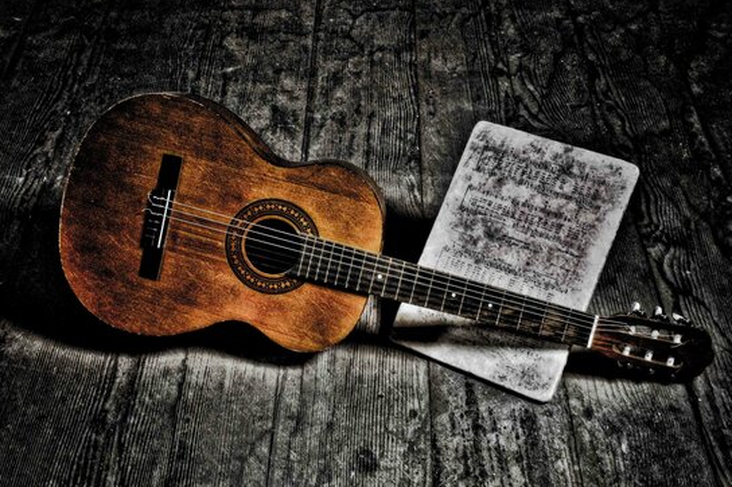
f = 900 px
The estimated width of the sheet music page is 0.27 m.
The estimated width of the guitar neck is 0.05 m.
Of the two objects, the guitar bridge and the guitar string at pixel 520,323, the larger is the guitar string.
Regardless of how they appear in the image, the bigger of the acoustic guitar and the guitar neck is the acoustic guitar.
